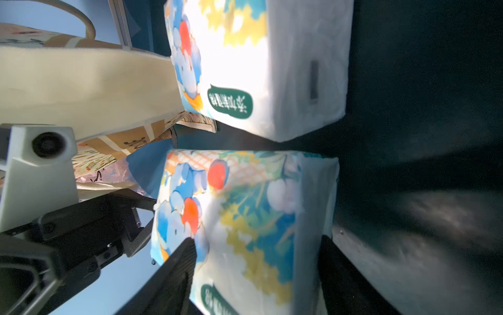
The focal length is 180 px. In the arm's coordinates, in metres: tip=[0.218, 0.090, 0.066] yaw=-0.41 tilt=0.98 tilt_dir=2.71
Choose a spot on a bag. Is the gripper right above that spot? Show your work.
Bag: pixel (252, 204)
Spot straight below the gripper: (251, 252)
Offset right in the image ≈ -0.003 m
Offset up in the image ≈ 0.028 m
Image right, in the arm's axes = (cos(yaw), sin(yaw)) = (cos(-0.41), sin(-0.41)) = (0.917, -0.399)
Image up, in the arm's axes = (-sin(yaw), cos(yaw)) = (0.399, 0.917)
Move = offset right × image right + offset up × image up = -0.003 × (0.917, -0.399) + 0.028 × (0.399, 0.917) = (0.008, 0.027) m
Goal = tip + move = (0.218, 0.090) + (0.008, 0.027) = (0.226, 0.117) m
Length of the move = √(0.008² + 0.027²) = 0.028 m
Lined up (within 0.02 m)? 0.028 ≥ 0.02, so no
